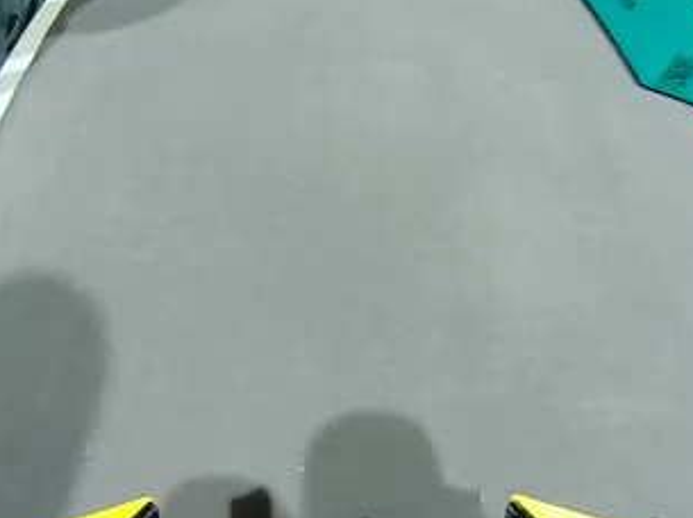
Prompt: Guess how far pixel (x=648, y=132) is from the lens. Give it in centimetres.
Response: 39.8 cm

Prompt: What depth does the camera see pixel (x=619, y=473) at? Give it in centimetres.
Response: 24.1 cm

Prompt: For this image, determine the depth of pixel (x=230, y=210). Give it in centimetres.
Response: 29.8 cm

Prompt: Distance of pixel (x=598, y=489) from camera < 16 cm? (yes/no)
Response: No

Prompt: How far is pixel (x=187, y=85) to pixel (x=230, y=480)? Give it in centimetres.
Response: 29.2 cm

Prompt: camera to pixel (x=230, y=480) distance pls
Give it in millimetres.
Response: 221 mm

